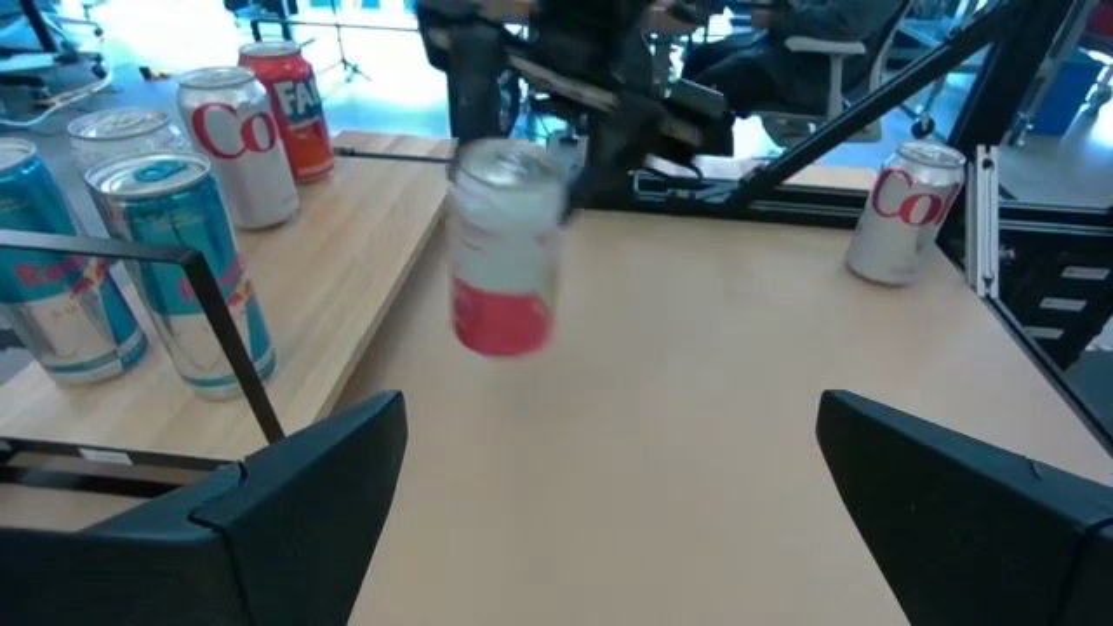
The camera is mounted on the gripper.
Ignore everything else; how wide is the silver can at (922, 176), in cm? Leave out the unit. 6.5
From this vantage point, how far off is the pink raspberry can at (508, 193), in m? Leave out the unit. 0.253
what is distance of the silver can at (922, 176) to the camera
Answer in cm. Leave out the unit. 46.8
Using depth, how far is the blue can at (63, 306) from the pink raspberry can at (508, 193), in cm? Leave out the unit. 26.7
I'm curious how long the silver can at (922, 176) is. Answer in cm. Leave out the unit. 12.7
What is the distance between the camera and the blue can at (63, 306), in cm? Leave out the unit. 31.2
